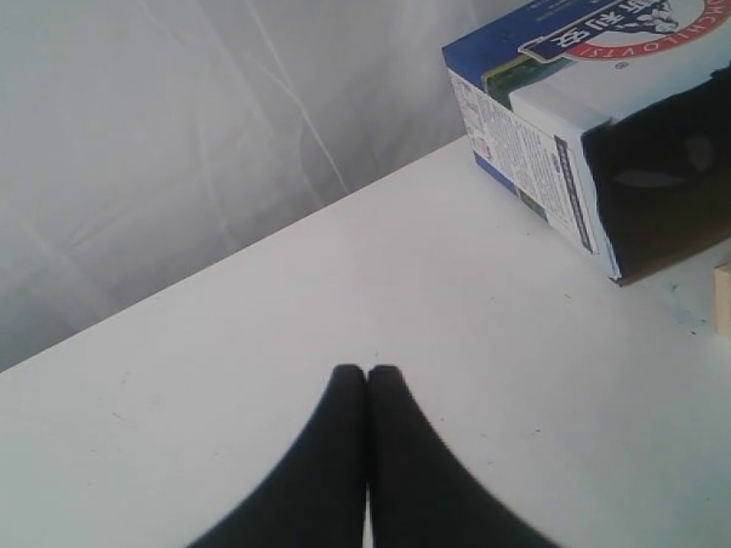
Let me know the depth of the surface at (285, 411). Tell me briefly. Its depth is about 18.2 in.
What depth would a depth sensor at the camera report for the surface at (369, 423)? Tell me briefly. About 3.7 in.
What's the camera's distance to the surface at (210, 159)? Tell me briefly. Around 25.7 in.
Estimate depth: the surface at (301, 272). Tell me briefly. Maybe 23.1 in.
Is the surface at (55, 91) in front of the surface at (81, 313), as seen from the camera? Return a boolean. True
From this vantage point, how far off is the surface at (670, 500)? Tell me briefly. 12.9 in.
